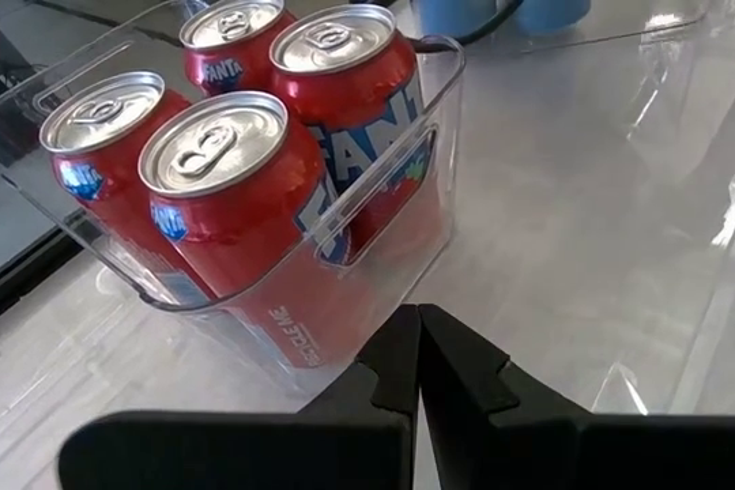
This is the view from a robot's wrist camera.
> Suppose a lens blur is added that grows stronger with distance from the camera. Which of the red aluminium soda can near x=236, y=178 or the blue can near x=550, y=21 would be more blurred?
the blue can
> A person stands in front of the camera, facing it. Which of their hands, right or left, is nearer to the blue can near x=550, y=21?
left
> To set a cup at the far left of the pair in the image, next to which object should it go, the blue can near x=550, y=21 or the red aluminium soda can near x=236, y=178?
the red aluminium soda can
